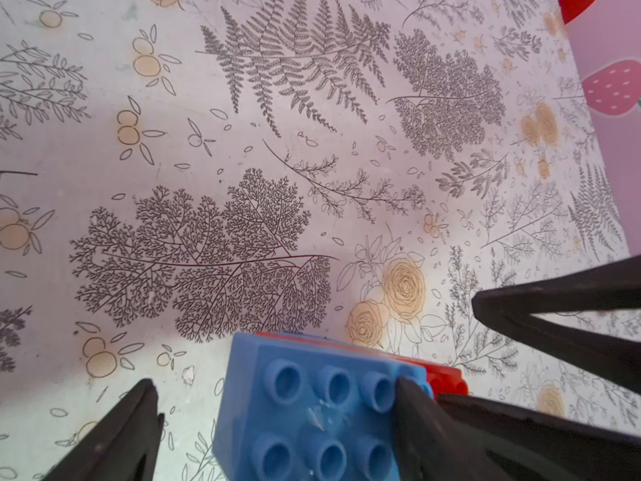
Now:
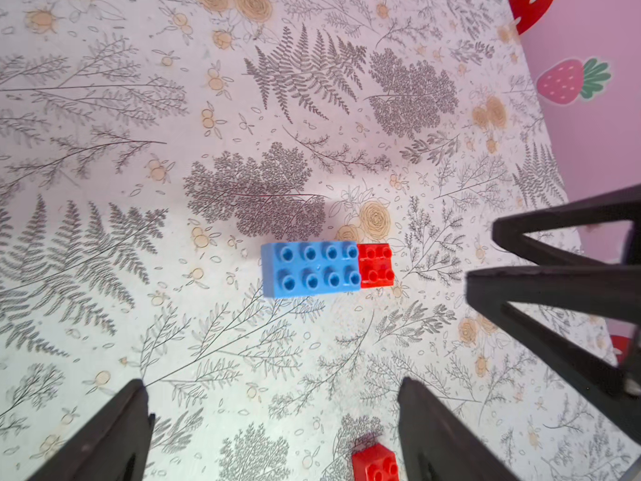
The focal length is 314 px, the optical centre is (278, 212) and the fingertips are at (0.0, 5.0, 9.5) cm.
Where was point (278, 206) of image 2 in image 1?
[254, 279]
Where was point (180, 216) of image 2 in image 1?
[58, 320]
